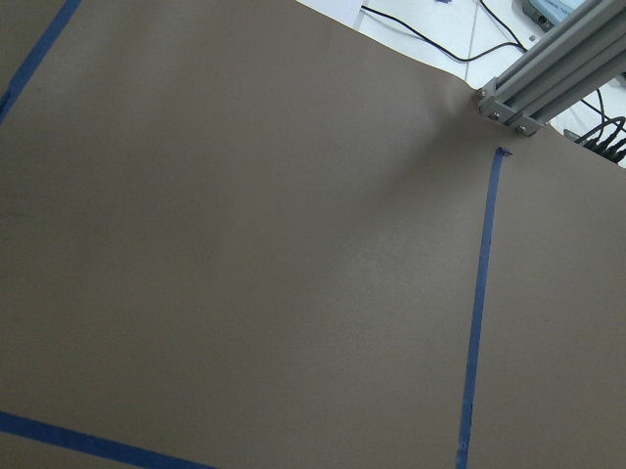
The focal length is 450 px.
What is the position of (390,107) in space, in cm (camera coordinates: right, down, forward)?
(7.3, -12.2, 42.9)

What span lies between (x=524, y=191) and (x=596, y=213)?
0.09 m

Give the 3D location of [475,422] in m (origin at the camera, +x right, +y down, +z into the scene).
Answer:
(0.128, 0.146, 0.358)

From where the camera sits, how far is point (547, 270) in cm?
43.2

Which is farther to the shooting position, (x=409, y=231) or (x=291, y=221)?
(x=409, y=231)

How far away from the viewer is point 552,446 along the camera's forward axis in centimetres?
37.4

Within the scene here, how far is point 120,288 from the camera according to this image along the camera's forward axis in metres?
0.30

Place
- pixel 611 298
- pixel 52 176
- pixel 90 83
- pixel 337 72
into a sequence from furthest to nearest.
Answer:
pixel 611 298 → pixel 337 72 → pixel 90 83 → pixel 52 176

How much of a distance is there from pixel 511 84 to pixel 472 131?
0.05 m

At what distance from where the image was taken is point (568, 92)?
0.41 m

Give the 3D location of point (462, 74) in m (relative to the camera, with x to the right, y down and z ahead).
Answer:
(0.205, -0.224, 0.627)

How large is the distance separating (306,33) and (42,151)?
0.814 ft

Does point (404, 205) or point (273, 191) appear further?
point (404, 205)

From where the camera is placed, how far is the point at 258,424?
30.5 cm

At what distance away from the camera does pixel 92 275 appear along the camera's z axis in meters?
0.30

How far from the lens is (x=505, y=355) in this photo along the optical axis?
0.39m

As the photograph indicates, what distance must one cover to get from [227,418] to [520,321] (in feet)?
0.87

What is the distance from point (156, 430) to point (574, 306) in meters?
0.38

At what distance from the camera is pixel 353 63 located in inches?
16.94

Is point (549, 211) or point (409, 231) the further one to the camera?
point (549, 211)

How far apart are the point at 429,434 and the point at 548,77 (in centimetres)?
32.1

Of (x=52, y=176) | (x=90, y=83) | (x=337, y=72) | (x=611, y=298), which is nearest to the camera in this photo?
(x=52, y=176)

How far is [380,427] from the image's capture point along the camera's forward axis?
0.33 meters
